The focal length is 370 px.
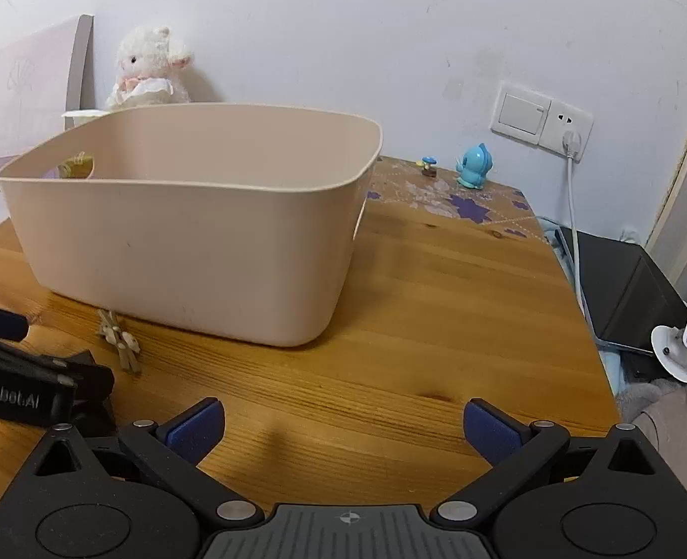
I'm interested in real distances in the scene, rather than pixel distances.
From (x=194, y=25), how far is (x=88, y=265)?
1.807 ft

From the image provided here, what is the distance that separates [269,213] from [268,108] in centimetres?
21.5

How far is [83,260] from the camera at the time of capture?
0.699 feet

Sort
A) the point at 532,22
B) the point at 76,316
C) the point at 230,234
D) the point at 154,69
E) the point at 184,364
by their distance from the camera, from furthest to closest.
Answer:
the point at 154,69
the point at 532,22
the point at 76,316
the point at 184,364
the point at 230,234

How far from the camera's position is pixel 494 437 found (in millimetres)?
102

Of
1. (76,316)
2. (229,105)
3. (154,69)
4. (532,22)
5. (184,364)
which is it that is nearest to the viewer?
(184,364)

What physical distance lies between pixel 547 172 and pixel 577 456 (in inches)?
24.99

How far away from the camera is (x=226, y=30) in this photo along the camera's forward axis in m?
0.525

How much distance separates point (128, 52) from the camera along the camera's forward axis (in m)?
0.461

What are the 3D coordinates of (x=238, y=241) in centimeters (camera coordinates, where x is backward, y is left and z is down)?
(-18.5, 5.3, -2.0)

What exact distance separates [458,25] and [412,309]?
18.79 inches

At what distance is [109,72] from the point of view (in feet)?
1.891

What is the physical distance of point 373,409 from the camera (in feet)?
0.717

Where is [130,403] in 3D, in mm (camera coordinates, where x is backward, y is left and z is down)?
(-196, 134, 74)

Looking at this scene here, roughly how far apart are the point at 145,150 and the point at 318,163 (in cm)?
20.5

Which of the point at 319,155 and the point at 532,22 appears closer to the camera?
the point at 319,155

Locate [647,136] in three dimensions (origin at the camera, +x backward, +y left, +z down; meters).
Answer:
(-0.481, -0.551, -0.280)

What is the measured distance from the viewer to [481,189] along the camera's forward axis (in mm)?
559

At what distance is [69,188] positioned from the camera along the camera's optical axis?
6.75 inches

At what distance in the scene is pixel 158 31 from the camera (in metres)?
0.463

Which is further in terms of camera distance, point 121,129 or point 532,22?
point 532,22

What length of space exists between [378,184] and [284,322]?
1.112 feet

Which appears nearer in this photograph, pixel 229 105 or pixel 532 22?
pixel 229 105
